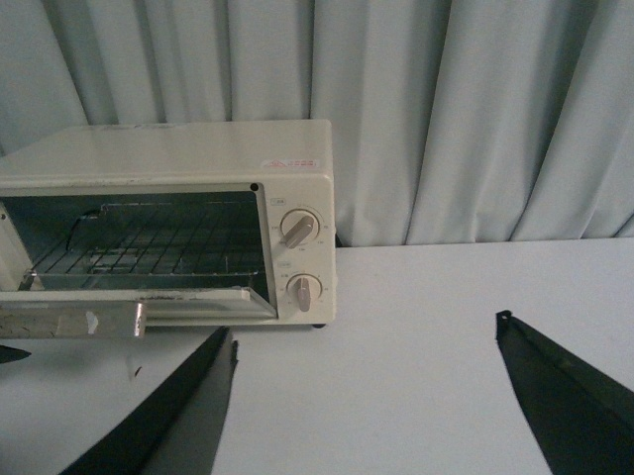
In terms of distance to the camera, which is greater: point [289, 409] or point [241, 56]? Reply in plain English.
My answer is point [241, 56].
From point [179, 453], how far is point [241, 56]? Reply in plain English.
About 18.7 inches apart.
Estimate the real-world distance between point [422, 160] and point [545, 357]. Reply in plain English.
Around 19.4 inches.
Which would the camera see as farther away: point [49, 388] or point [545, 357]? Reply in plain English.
Point [49, 388] is the more distant one.
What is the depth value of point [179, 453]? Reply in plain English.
I'd say 2.8 inches.
